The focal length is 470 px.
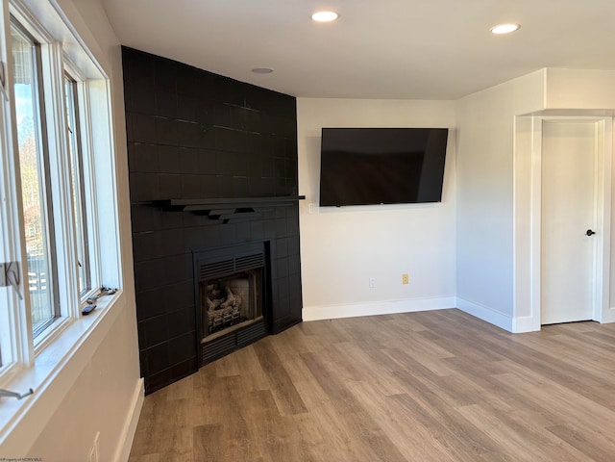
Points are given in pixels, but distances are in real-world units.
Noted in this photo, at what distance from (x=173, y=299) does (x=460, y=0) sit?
2.60 m

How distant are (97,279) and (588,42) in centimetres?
348

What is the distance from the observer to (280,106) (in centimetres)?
450

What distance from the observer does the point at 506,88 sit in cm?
423

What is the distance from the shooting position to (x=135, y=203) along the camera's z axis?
2.99 metres

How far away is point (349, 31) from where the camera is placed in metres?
2.80

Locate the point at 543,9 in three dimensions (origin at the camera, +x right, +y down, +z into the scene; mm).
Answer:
(1286, -1208, 2537)

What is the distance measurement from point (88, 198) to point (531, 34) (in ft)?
9.25

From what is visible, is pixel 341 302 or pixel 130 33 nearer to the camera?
pixel 130 33

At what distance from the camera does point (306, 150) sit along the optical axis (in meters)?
4.79

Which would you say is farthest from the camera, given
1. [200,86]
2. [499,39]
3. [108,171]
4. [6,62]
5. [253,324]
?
[253,324]

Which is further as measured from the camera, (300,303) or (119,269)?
(300,303)

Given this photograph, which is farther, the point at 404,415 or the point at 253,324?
the point at 253,324

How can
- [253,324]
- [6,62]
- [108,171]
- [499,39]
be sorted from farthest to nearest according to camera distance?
[253,324] > [499,39] > [108,171] > [6,62]

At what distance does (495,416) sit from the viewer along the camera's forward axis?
2760 millimetres

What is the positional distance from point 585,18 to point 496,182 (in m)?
1.95

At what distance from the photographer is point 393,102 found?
16.4 feet

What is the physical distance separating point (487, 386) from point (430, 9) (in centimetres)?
242

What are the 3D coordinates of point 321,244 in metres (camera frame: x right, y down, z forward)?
(0.15, 0.15, 4.90)

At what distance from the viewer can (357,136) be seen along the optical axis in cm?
470

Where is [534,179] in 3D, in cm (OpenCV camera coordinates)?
(208, -47, 425)

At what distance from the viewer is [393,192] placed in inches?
195

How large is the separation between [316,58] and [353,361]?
234 centimetres
